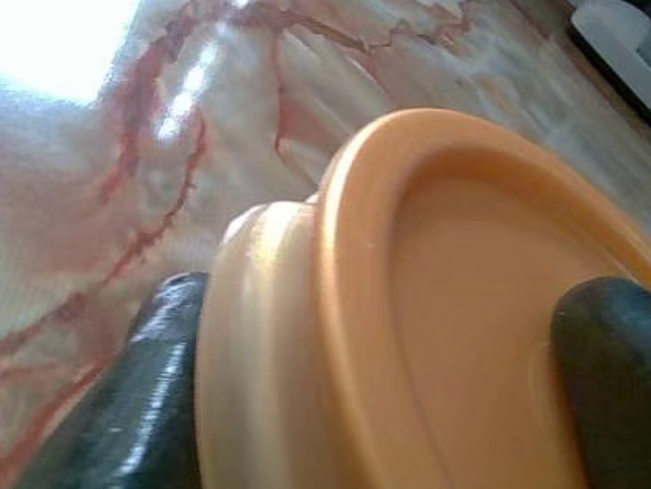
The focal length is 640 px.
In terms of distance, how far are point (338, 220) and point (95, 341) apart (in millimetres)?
65

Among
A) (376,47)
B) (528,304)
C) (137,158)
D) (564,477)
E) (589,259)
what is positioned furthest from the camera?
(376,47)

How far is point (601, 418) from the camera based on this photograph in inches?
3.32

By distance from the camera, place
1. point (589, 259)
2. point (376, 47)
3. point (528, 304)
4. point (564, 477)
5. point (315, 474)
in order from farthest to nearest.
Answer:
point (376, 47), point (589, 259), point (528, 304), point (564, 477), point (315, 474)

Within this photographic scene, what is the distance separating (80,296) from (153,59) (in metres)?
0.09

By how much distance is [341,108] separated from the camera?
0.757 ft

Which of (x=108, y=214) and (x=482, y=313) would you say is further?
(x=108, y=214)

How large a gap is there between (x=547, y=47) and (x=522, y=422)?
0.50 metres

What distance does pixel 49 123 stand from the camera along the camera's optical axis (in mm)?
143

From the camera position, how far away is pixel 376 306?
6.8 centimetres

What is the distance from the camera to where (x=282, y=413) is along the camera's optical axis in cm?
6.3

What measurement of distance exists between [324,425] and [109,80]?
132 mm

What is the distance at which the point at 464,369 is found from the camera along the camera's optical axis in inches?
3.53

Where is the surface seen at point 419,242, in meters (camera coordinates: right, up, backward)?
(0.015, 0.000, -0.099)

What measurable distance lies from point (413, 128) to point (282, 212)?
2.7cm

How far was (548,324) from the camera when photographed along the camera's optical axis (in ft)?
0.36

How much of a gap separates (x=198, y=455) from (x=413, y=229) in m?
0.05

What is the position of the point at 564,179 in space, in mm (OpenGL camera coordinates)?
(50, 13, -129)

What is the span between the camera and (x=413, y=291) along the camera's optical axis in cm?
9.3

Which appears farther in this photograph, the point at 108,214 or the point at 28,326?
the point at 108,214

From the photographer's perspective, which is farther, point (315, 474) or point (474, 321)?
point (474, 321)

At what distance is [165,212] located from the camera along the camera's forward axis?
148 millimetres

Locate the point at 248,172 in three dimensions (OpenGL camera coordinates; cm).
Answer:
(-2.1, 2.0, -17.6)
